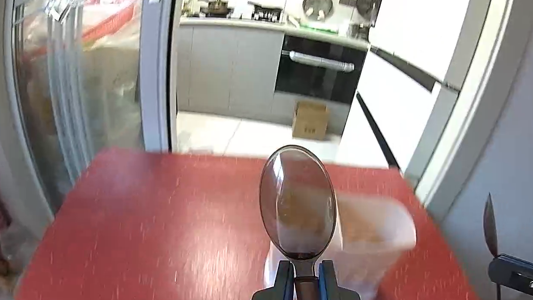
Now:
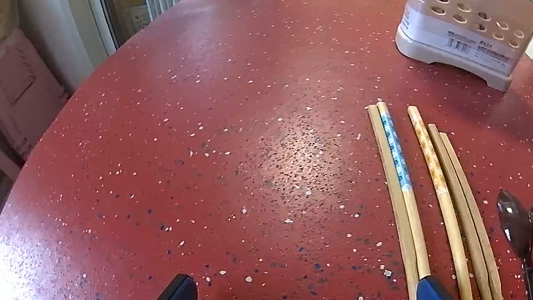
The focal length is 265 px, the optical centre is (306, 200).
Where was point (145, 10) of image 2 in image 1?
[59, 142]
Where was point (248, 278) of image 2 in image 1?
out of view
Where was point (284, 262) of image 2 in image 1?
out of view
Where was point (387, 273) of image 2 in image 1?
out of view
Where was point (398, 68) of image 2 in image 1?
out of view
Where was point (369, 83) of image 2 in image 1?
out of view
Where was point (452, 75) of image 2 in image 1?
out of view
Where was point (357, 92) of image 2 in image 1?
out of view
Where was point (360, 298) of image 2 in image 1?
out of view
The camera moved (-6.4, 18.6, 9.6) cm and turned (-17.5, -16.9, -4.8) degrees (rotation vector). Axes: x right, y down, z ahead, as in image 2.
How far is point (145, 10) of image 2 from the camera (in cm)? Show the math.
Same point in image 1: (59, 142)
Lens distortion: too large to triangulate
Depth by eye ≈ 58.1 cm
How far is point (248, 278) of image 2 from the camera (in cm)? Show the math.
Same point in image 1: out of view, so can't triangulate
Depth by eye ≈ 12.4 cm
